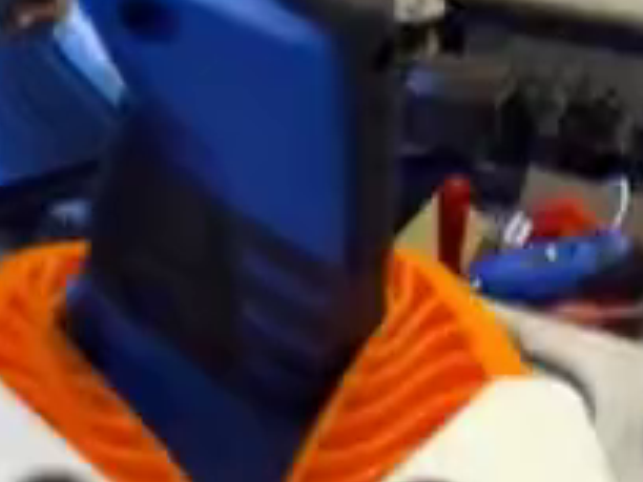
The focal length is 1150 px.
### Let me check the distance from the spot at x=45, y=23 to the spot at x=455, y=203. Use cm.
around 77.9 centimetres

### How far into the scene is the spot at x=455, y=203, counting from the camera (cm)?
around 111.4 centimetres

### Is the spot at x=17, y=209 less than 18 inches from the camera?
no

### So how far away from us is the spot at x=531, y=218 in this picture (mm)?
around 1195 millimetres

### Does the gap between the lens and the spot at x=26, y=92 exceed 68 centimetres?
yes

